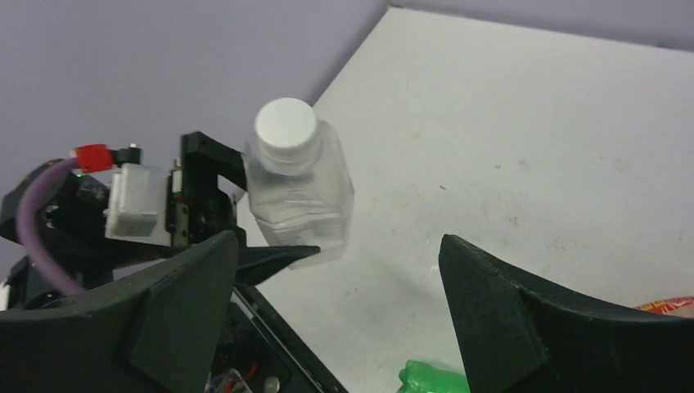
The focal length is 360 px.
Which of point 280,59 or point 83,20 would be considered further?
point 280,59

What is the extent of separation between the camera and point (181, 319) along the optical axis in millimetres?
97

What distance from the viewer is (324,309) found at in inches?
23.73

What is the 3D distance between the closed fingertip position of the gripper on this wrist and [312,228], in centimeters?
15.2

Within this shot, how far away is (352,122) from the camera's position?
75.8 cm

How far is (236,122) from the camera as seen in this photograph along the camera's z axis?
0.738 metres

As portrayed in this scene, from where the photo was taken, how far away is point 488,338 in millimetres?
99

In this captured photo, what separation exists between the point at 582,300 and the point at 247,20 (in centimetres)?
71.9

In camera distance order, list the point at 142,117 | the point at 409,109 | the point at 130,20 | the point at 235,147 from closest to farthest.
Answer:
1. the point at 130,20
2. the point at 142,117
3. the point at 409,109
4. the point at 235,147

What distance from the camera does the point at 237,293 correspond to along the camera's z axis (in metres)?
0.696

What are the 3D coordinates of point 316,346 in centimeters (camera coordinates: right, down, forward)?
(-4.6, 24.7, 58.2)

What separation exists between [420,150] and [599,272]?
12.98 inches

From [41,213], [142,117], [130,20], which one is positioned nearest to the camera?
[41,213]

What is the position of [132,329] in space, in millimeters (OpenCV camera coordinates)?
(-45, 28, 75)

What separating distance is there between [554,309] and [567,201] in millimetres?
512

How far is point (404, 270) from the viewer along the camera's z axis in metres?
0.567

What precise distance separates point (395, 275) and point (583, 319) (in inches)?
20.61

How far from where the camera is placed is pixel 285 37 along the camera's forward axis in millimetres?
727

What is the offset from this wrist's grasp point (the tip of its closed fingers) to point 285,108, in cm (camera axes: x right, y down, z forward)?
(-3.5, -7.4, 7.7)

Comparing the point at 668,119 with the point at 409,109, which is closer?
the point at 668,119

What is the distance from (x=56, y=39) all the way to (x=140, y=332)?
60.2cm

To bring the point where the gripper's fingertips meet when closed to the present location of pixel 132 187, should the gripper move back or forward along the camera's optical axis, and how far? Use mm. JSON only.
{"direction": "forward", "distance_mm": 92}

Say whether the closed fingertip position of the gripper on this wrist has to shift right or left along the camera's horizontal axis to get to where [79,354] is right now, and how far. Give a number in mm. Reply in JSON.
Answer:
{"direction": "left", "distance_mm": 42}

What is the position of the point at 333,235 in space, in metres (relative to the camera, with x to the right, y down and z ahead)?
(-0.010, 0.036, 0.324)

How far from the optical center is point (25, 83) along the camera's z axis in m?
0.490

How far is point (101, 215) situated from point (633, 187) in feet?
2.015

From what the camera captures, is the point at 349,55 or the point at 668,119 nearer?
the point at 668,119
